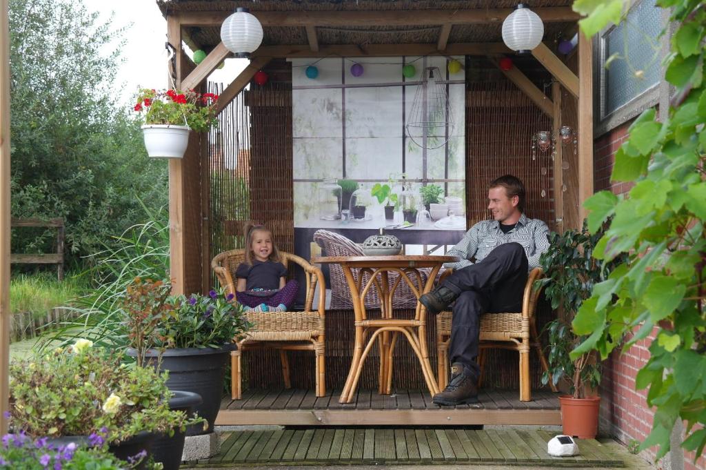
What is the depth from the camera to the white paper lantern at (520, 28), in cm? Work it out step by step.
Edge pixels: (520, 4), (520, 53)
True size across the view ≈ 26.1 cm
Apparent size = 53 - 4 = 49 px
Focal length ≈ 810 px
Distance from the camera = focal length * true size / apparent size = 810 * 26.1 / 49 = 431.4 cm
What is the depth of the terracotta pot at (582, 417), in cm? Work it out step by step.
Edge pixels: (579, 398), (579, 438)
True size across the view ≈ 20.9 cm
Apparent size = 438 - 398 = 40 px
Distance from the camera = focal length * true size / apparent size = 810 * 20.9 / 40 = 423.2 cm
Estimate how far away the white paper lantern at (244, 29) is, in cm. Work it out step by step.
Edge pixels: (226, 17), (257, 49)
True size across the view ≈ 23.7 cm
Apparent size = sqrt((257 - 226)^2 + (49 - 17)^2) = 45 px
Distance from the camera = focal length * true size / apparent size = 810 * 23.7 / 45 = 426.6 cm
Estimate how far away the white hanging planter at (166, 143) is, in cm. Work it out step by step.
Edge pixels: (143, 141), (188, 141)
True size across the view ≈ 24.0 cm
Apparent size = 188 - 143 = 45 px
Distance from the camera = focal length * true size / apparent size = 810 * 24.0 / 45 = 432.0 cm
